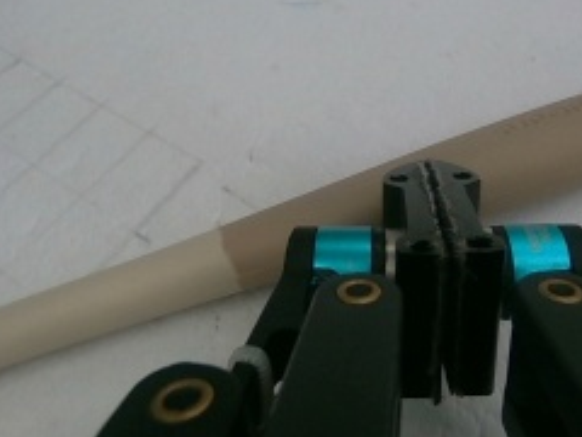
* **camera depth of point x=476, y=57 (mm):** 143
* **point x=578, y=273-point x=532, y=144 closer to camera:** point x=578, y=273
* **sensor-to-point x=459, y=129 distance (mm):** 131
